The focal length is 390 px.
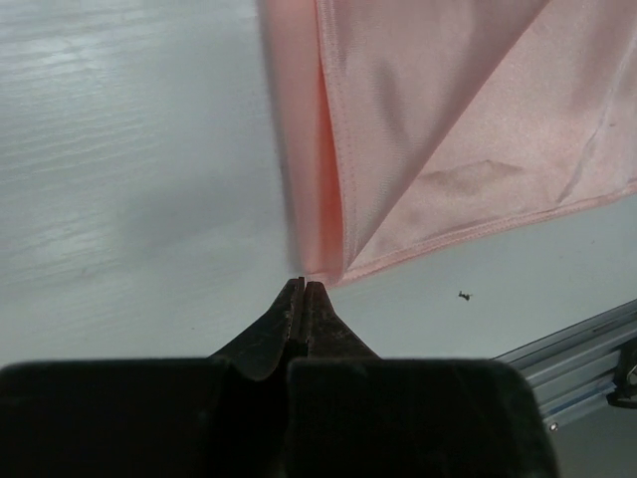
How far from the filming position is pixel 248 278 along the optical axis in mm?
203

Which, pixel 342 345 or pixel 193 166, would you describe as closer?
pixel 342 345

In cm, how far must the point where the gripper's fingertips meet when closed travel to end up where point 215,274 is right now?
6.6

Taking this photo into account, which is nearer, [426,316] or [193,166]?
[193,166]

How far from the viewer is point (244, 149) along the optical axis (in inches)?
6.91

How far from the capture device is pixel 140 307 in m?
0.189

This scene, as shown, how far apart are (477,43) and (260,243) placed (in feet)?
0.479

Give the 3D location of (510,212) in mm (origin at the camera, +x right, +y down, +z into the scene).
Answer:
(118, -20, 242)

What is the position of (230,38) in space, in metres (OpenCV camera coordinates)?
(-0.037, -0.083, 0.156)

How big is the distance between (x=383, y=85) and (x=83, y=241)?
0.153 meters

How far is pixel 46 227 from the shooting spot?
161 millimetres

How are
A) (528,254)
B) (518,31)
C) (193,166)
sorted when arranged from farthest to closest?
(528,254), (518,31), (193,166)

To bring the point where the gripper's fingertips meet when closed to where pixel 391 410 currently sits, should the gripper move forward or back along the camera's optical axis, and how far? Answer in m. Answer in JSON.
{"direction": "back", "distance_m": 0.118}

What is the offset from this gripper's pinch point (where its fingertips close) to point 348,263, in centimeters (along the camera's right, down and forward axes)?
(2.1, -0.6, 7.0)

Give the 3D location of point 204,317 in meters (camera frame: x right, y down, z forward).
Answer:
(-0.061, 0.038, 0.203)

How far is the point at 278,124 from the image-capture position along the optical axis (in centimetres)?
17.6

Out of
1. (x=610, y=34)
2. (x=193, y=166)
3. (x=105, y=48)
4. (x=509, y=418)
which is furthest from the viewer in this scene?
(x=610, y=34)

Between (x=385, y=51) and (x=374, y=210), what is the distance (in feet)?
0.255

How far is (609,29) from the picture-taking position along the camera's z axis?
0.214 metres

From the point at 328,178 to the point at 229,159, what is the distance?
0.163 ft

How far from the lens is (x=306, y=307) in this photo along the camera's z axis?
4.39 inches

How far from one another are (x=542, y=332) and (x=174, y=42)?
0.318 m

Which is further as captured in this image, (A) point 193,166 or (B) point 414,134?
(B) point 414,134

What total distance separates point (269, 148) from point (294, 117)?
0.018m

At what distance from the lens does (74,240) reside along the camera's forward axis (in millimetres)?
167

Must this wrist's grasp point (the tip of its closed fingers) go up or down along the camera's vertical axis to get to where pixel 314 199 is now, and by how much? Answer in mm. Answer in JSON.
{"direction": "up", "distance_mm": 39}

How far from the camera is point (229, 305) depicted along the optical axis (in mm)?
205
